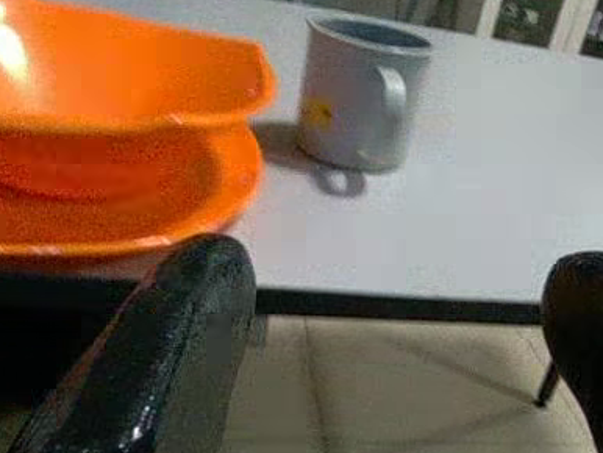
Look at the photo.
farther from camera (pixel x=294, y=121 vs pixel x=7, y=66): pixel x=294, y=121
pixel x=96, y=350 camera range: 7 centimeters
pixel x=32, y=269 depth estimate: 25 centimeters
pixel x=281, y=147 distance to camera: 40 centimeters
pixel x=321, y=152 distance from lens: 39 centimeters
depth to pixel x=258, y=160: 34 centimeters
